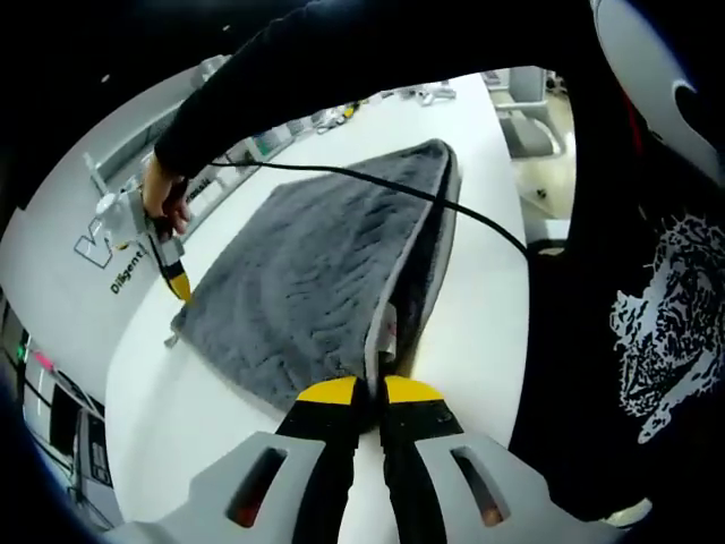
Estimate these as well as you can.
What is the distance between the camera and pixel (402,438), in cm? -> Around 6.3cm.
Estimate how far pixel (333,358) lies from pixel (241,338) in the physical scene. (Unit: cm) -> Looks like 11.5cm.
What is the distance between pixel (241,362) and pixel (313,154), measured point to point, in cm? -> Just about 67.5cm.
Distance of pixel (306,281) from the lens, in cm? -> Roughly 20.0cm from the viewpoint.
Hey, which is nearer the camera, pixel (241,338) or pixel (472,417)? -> It looks like pixel (472,417) is nearer.
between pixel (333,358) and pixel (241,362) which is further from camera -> Pixel (241,362) sits farther back.
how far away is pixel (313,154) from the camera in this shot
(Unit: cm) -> It's about 68.3cm away.
